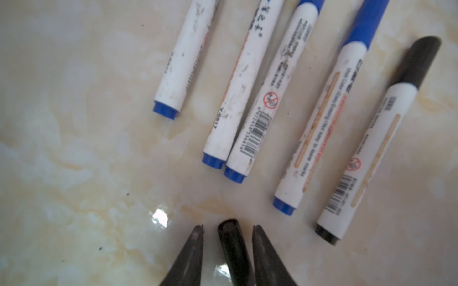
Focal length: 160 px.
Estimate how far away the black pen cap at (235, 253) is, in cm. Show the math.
Physical size ≈ 1.3 cm
Edges: (225, 257), (246, 250)
Size in pixels = √((246 - 225)² + (257 - 250)²) = 22 px
Distance from the camera = focal length · physical size / size in pixels = 160 · 1.3 / 22 = 9.5 cm
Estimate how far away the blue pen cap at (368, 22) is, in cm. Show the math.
Physical size ≈ 1.3 cm
Edges: (356, 17), (377, 26)
Size in pixels = √((377 - 356)² + (26 - 17)²) = 23 px
Distance from the camera = focal length · physical size / size in pixels = 160 · 1.3 / 23 = 9.0 cm
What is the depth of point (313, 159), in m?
0.092
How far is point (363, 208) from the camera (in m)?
0.110
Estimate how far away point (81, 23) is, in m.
0.090
